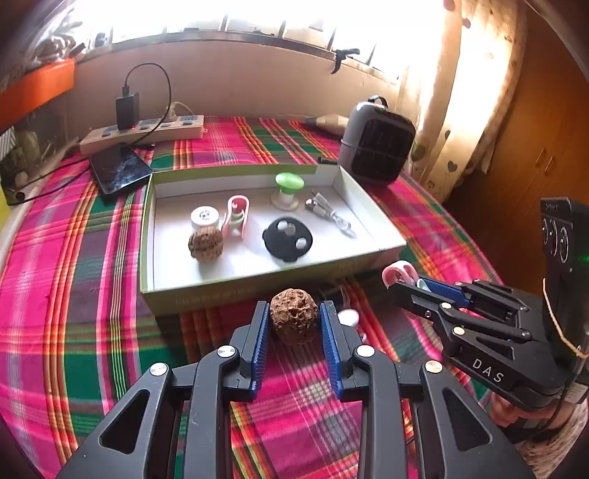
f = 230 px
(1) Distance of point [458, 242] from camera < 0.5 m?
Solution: yep
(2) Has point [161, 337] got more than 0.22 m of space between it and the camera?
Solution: nope
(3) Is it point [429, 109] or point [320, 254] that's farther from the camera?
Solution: Point [429, 109] lies farther out.
